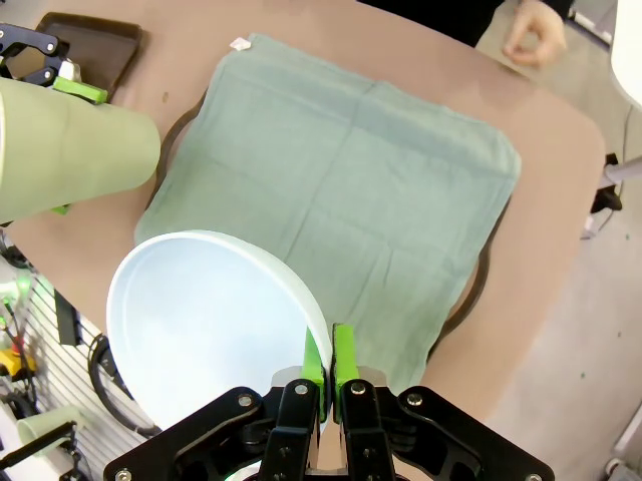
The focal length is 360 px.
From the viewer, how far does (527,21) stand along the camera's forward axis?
332 millimetres

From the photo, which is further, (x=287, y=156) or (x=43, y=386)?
(x=43, y=386)

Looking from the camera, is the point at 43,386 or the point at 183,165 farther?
the point at 43,386

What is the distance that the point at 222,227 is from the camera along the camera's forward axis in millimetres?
436

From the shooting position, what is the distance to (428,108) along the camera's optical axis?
0.409 meters

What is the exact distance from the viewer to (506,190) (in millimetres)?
370

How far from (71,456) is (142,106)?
752 millimetres

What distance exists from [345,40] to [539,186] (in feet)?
1.015

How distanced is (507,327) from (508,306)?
0.026m

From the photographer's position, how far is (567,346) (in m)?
1.200

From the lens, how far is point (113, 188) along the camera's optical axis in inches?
14.23

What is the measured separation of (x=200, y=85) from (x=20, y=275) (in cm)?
66.2

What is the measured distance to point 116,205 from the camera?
470 millimetres

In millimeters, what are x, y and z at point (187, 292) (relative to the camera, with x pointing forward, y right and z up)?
(159, -64, -20)

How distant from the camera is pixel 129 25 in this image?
1.481 ft

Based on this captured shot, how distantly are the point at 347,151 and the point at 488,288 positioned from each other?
0.230 m

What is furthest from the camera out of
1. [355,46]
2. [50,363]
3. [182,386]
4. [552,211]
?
[50,363]

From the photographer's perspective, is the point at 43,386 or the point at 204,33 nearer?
the point at 204,33

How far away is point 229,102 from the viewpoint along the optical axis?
43.0 centimetres

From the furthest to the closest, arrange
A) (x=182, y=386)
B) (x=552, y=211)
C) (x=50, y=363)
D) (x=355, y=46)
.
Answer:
(x=50, y=363) > (x=355, y=46) > (x=552, y=211) > (x=182, y=386)

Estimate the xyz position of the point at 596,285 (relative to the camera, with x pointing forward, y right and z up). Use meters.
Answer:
(1.187, 1.098, -0.148)

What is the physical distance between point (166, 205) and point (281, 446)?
418 mm

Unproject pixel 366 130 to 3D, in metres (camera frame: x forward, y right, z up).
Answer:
(0.410, 0.048, 0.138)
